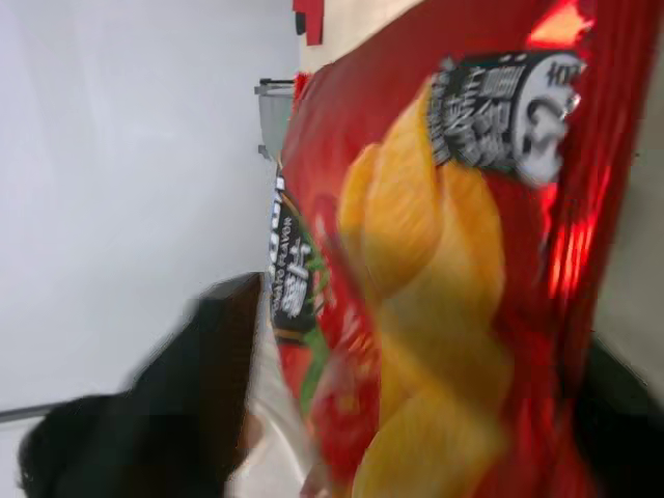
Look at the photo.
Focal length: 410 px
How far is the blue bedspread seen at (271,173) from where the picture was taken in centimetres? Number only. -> not in view
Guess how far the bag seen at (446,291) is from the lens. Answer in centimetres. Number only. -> 7.8
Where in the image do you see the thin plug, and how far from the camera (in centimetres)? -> no thin plug in view
